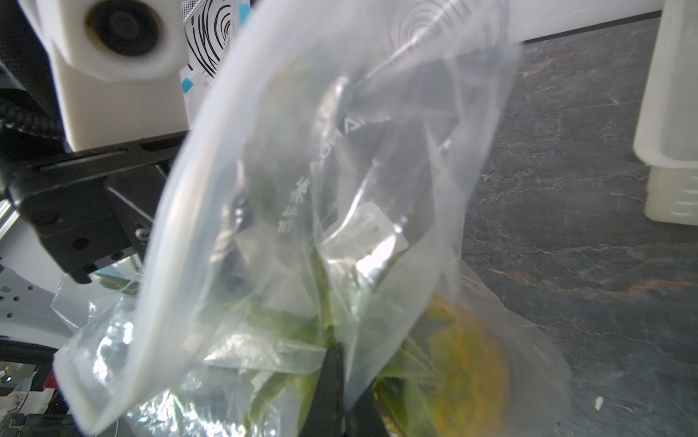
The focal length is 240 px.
The distance from the camera to the spot at [582, 286] is 8 inches.
The distance from the camera to the spot at [164, 43] is 4 inches.
The distance from the camera to the spot at [85, 51] is 3 inches.
The distance from the camera to the spot at [540, 76] is 13 inches.
The distance from the camera to the spot at [492, 228] is 11 inches.
The distance from the camera to the spot at [570, 331] is 8 inches.
